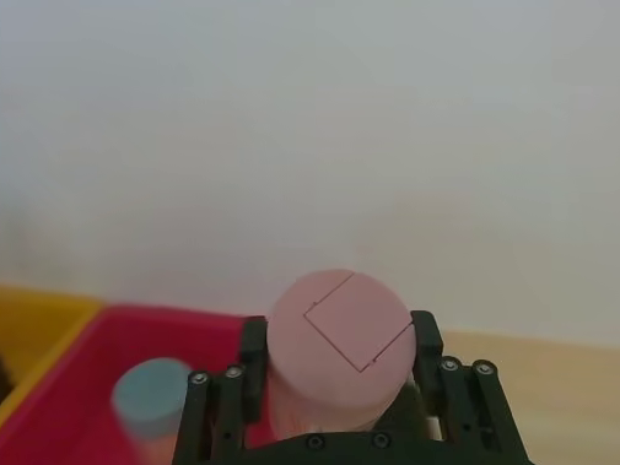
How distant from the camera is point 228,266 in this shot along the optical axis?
0.39m

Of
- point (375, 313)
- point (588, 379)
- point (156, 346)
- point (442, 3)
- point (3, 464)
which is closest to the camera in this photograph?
point (375, 313)

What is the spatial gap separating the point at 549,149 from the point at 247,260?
0.23 metres

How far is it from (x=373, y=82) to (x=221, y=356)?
23.5 centimetres

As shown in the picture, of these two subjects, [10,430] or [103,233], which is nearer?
[10,430]

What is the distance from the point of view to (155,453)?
0.975 ft

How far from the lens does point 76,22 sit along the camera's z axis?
0.30 metres

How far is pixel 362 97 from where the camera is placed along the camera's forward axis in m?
0.28

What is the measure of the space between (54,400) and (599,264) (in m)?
0.36

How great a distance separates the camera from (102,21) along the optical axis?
29.8 centimetres

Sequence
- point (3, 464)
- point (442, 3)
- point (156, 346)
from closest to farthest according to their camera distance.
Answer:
point (442, 3) → point (3, 464) → point (156, 346)

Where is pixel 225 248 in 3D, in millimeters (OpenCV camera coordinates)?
(-66, 12, 377)

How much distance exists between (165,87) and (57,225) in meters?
0.17

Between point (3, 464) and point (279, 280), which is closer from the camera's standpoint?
point (3, 464)

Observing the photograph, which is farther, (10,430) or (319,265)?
(319,265)

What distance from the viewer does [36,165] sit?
37.7 centimetres

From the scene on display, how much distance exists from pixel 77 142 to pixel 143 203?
0.208 feet

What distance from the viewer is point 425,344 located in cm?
15.8

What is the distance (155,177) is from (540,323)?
0.974ft

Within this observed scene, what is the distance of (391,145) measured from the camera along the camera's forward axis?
0.29 meters

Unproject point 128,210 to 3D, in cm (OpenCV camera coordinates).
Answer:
(-14.2, -1.7, 38.0)

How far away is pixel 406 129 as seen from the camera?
0.28m

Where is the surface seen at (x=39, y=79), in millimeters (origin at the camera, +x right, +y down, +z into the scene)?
(-188, -107, 334)
